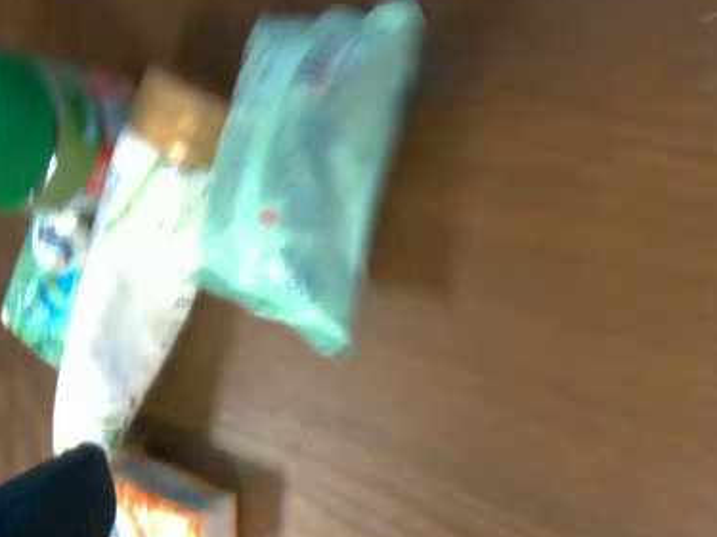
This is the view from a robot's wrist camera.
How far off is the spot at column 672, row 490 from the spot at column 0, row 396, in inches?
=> 15.1 inches
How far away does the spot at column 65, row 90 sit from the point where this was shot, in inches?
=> 10.5 inches
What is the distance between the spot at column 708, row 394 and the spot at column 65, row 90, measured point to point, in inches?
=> 10.6 inches
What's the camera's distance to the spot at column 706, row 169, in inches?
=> 7.3 inches
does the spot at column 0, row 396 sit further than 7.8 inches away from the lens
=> yes
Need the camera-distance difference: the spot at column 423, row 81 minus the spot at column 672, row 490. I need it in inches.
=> 1.7 inches
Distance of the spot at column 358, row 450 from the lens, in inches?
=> 10.3 inches
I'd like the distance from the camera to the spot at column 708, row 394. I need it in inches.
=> 7.4 inches
